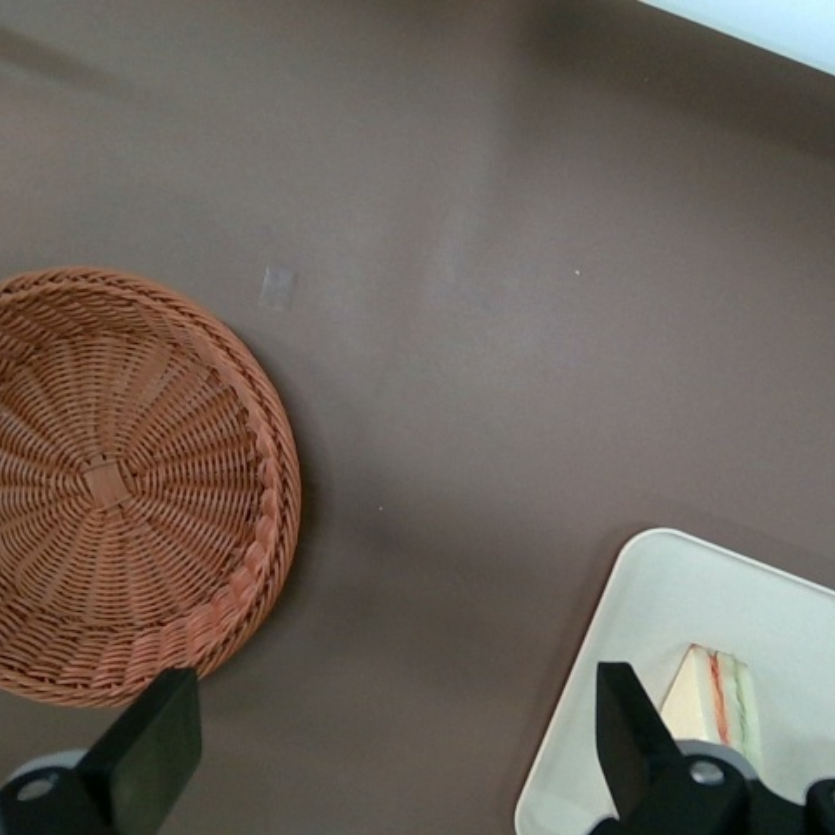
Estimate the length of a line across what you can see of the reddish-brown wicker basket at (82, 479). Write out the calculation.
True size ≈ 28.9 cm
Edges: (91, 270), (91, 705)
Size in the image = 705 - 270 = 435 px
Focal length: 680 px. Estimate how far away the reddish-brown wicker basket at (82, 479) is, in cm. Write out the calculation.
Distance = focal length · true size / size in the image = 680 · 28.9 / 435 = 45.2 cm
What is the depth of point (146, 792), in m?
0.120
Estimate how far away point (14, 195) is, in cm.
49.6
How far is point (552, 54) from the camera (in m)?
0.482
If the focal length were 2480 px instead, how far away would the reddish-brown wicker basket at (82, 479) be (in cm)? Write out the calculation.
Distance = focal length · true size / size in the image = 2480 · 28.9 / 435 = 164.8 cm
